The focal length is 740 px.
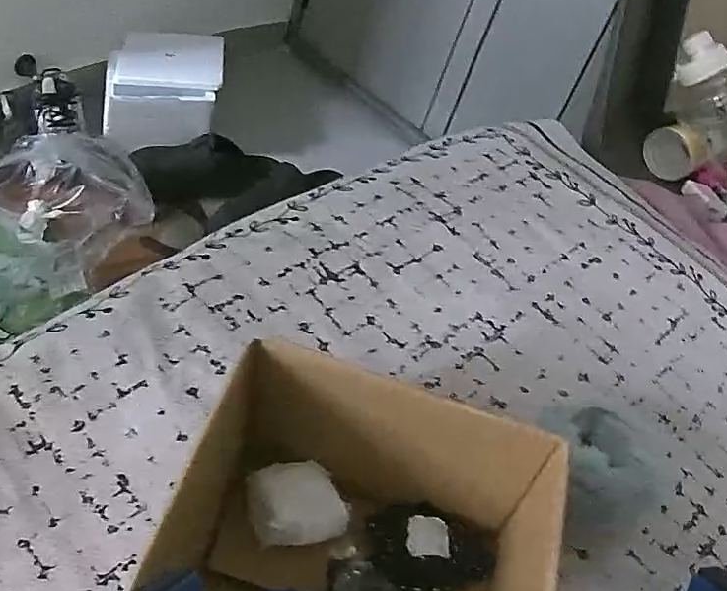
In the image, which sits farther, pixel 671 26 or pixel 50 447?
pixel 671 26

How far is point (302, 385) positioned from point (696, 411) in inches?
11.93

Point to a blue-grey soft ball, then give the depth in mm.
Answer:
(605,466), 363 mm

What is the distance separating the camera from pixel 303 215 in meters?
0.53

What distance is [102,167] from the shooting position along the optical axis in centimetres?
107.8

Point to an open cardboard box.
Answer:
(535, 529)

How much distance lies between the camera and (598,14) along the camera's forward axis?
1.14 m

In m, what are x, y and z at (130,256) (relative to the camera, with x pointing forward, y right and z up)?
(1.070, -0.351, 0.066)

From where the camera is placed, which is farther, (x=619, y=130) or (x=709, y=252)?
(x=619, y=130)

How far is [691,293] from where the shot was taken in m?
0.56

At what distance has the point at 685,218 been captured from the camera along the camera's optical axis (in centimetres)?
67.7

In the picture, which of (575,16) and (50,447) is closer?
(50,447)

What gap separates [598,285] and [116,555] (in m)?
0.40

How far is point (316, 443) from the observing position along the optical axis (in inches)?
14.26

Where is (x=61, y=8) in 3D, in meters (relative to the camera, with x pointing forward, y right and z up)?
(1.214, -0.565, 0.544)

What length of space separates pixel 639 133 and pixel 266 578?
66.2cm

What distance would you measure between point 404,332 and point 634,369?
0.17m

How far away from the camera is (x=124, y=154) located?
1134 millimetres

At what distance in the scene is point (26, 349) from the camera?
39.7 cm
